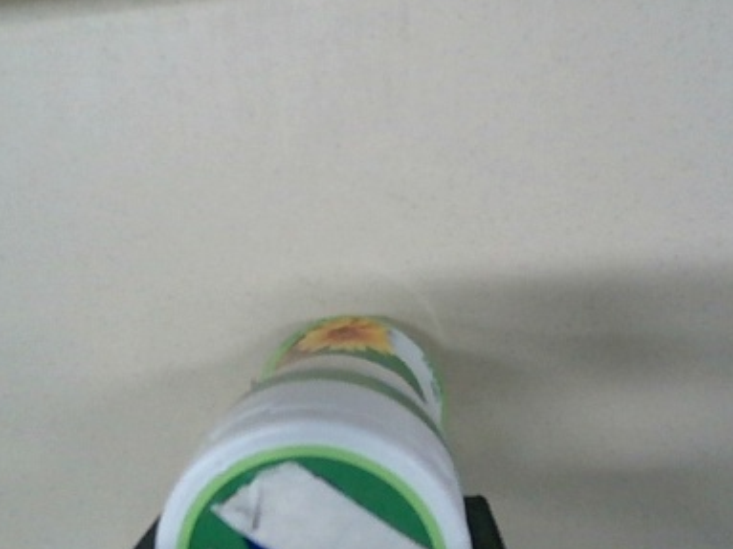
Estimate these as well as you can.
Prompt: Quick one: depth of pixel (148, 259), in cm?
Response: 21 cm

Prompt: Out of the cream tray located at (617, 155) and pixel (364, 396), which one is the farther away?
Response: the cream tray located at (617, 155)

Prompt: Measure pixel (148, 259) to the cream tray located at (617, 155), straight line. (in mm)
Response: 132 mm

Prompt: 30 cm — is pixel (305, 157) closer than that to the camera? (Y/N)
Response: Y

